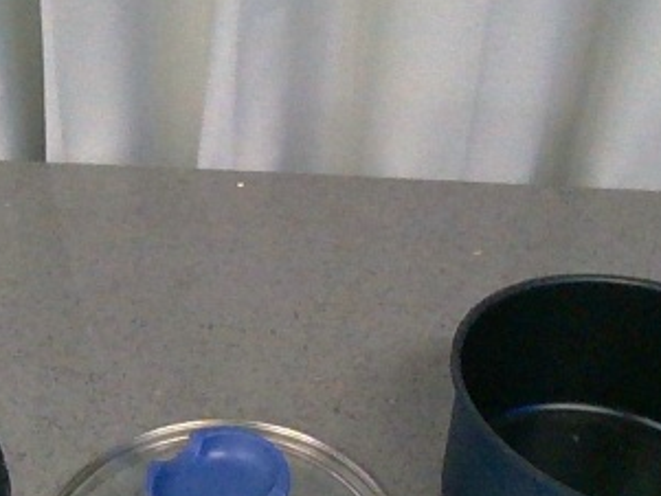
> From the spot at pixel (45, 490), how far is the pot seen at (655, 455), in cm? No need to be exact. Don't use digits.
Thirty-one centimetres.
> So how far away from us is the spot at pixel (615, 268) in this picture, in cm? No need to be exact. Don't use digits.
Sixty-three centimetres.
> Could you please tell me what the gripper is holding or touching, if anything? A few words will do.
Nothing that can be seen
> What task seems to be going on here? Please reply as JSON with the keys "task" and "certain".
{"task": "possibly putting the lid on the pot", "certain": false}
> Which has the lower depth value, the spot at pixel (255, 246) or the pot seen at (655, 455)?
The pot seen at (655, 455).
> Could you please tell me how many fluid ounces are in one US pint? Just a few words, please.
16 US fluid ounces
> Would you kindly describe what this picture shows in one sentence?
A dark pot with nothing visible inside it and a glass lid with a blue knob sit on a speckled grey surface, with pale curtains behind.
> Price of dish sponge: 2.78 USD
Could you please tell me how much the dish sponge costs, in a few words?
2.78 USD
